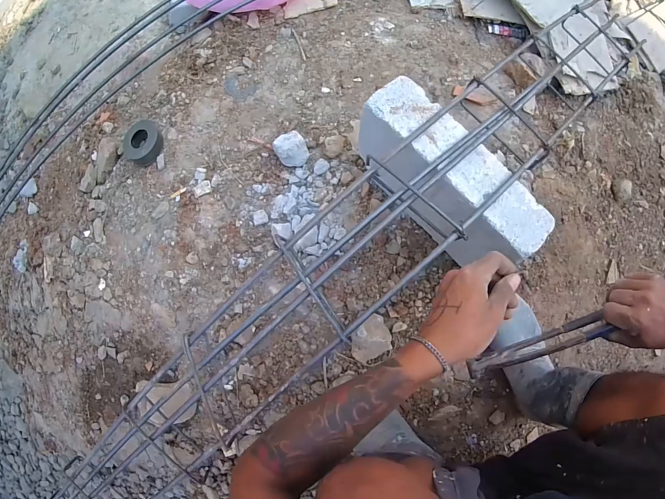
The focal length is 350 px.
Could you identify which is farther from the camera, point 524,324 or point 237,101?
point 237,101

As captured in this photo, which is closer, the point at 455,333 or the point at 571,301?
the point at 455,333

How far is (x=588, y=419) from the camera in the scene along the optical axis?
26.3cm

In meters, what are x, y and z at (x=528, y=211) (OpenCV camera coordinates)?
(0.238, -0.046, 0.377)

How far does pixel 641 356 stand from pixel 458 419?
45.8cm

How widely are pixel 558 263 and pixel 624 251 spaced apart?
7.74 inches

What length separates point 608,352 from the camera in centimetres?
52.4

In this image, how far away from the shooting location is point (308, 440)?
0.896ft

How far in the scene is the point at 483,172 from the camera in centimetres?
38.6

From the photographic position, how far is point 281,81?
0.633 m

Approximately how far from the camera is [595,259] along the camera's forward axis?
0.548m

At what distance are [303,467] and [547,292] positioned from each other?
521mm

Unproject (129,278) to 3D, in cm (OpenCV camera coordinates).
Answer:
(-40.4, 5.9, 59.7)

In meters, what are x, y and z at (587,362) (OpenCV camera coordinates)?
(0.495, 0.240, 0.534)

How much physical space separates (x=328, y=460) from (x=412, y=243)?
397mm

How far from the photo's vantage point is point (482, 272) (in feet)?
0.980

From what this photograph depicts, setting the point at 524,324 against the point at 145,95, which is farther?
the point at 145,95

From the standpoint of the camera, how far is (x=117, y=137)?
63.2cm

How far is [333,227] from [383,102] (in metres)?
0.241

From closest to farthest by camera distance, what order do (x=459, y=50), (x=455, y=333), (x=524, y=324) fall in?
(x=455, y=333) < (x=524, y=324) < (x=459, y=50)

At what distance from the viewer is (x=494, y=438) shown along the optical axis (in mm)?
523

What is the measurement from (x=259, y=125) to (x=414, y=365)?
52.5cm

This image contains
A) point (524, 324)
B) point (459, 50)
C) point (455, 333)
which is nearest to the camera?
point (455, 333)
